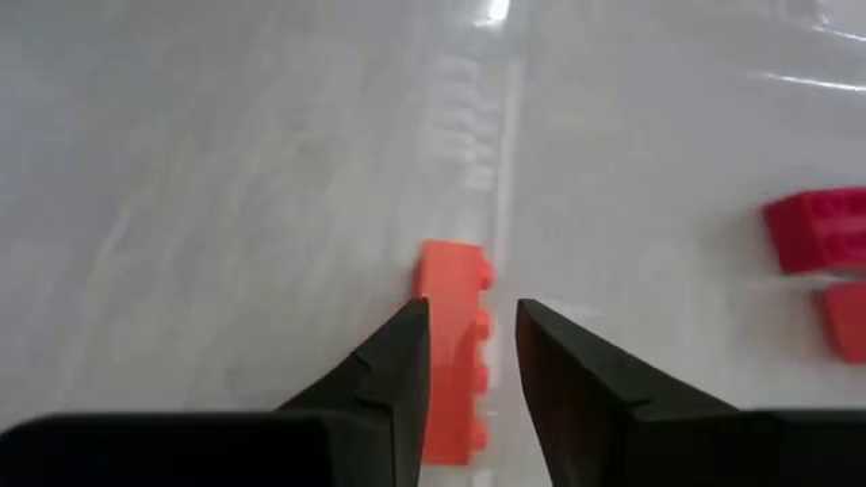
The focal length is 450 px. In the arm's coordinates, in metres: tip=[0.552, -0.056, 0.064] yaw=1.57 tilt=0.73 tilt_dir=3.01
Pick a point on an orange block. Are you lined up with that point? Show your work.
Orange block: at (453, 271)
Going straight down, the gripper lands at: (457, 335)
Offset right in the image ≈ -0.001 m
Offset up in the image ≈ 0.020 m
Image right, in the arm's axes = (cos(yaw), sin(yaw)) = (cos(1.57), sin(1.57)) = (0.001, 1.000)
Image up, in the arm's axes = (-sin(yaw), cos(yaw)) = (-1.000, 0.001)
Move = offset right × image right + offset up × image up = -0.001 × (0.001, 1.000) + 0.020 × (-1.000, 0.001) = (-0.020, -0.001) m
Target = tip + move = (0.552, -0.056) + (-0.020, -0.001) = (0.532, -0.057) m
Length of the move = √((-0.020)² + (-0.001)²) = 0.02002 m
Lined up (within 0.02 m)? 0.02002 ≥ 0.02, so no
